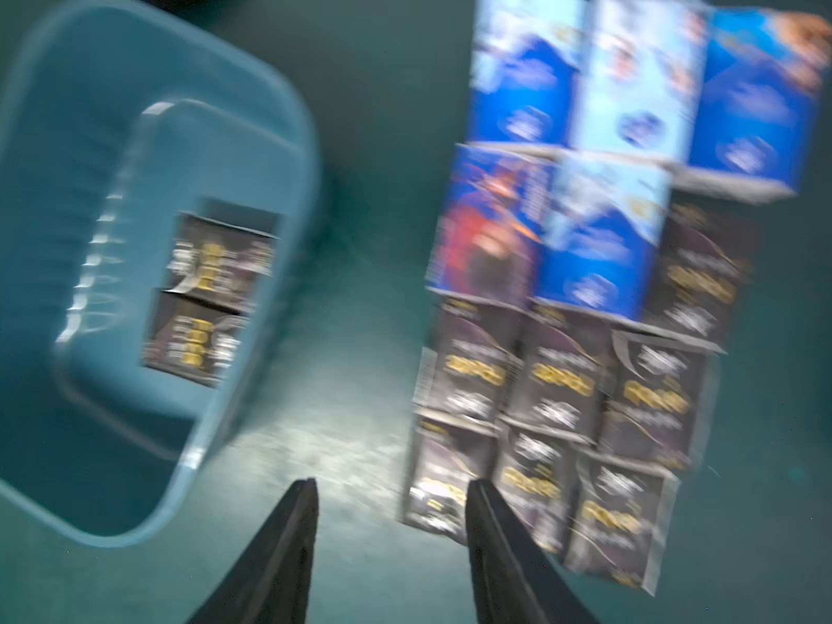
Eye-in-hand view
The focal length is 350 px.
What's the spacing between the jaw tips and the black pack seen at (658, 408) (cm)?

roughly 18 cm

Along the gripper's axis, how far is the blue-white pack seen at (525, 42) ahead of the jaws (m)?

roughly 0.16 m

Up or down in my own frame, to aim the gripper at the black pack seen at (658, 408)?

down

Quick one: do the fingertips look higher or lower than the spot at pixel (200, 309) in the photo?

lower

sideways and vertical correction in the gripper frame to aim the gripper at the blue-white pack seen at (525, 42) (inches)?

right: 3 in and up: 5 in

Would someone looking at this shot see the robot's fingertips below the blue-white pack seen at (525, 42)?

yes

